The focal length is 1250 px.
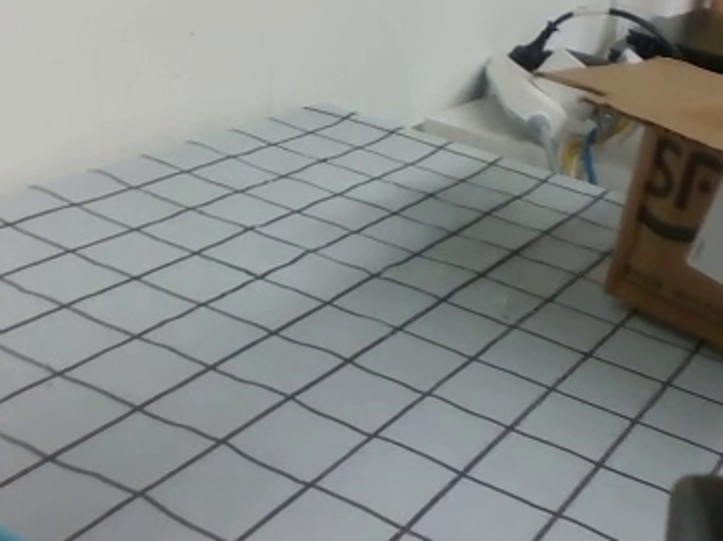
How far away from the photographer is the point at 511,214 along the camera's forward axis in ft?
2.65

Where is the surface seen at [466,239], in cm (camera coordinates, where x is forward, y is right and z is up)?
(74.3, 6.3, 1.8)

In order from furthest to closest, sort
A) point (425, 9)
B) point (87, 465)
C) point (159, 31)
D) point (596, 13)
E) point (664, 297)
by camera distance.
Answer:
point (596, 13) > point (425, 9) > point (159, 31) > point (664, 297) > point (87, 465)

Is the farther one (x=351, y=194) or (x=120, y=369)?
(x=351, y=194)

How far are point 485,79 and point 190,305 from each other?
0.67m

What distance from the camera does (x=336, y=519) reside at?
17.16 inches

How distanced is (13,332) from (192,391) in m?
0.08

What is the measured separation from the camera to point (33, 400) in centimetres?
48.3

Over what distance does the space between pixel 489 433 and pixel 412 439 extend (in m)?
0.04

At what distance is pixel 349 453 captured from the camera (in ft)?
1.57

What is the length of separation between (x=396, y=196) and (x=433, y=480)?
359 millimetres

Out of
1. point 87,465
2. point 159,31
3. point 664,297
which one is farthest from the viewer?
point 159,31

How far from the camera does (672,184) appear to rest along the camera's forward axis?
617 millimetres

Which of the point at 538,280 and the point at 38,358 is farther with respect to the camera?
the point at 538,280

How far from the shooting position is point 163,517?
425 millimetres

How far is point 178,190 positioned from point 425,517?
355 millimetres

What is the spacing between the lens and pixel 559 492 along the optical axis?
47.2 cm

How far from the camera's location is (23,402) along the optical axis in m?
0.48

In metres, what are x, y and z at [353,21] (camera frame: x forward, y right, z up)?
(0.952, -0.006, 0.190)

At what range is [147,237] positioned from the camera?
0.66 meters

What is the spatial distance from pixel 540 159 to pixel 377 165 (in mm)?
226

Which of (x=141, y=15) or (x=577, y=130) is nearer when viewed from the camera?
(x=141, y=15)

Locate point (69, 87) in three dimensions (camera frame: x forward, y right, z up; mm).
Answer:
(697, -161, 101)
